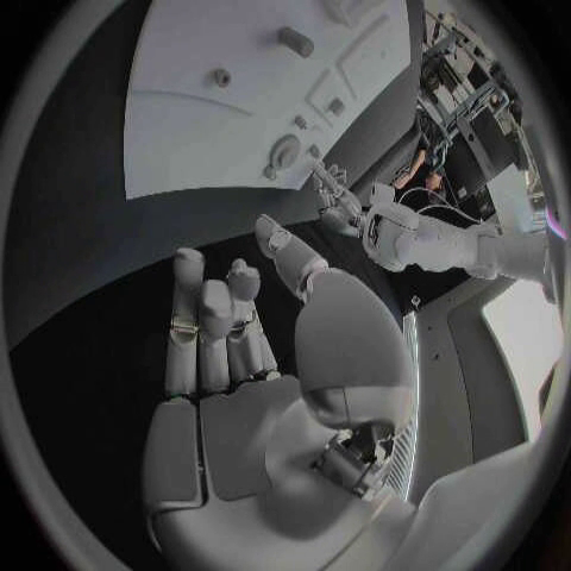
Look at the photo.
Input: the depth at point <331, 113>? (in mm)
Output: 220 millimeters
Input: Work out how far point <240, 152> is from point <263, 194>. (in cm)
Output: 14.4 centimeters
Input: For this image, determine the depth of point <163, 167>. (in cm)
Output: 14.0 centimeters
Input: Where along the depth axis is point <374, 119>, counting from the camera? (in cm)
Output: 29.9 centimeters
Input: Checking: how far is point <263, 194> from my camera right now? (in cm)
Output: 34.5 centimeters
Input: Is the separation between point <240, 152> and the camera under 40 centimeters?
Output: yes
